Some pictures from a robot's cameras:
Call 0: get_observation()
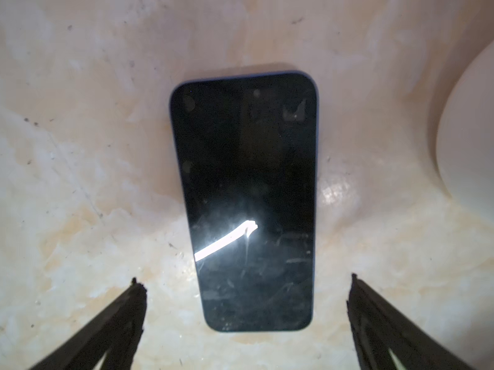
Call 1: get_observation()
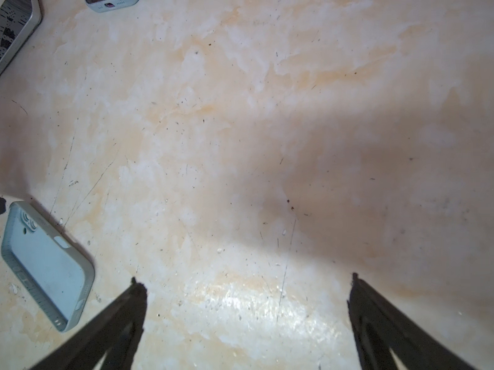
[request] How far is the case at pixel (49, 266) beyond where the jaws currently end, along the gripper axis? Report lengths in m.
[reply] 0.109 m
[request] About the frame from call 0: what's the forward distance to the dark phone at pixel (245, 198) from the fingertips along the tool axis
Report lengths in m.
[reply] 0.036 m
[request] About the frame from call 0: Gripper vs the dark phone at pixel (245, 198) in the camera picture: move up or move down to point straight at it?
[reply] Up
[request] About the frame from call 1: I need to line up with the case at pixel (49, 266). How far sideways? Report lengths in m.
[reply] Left 0.221 m
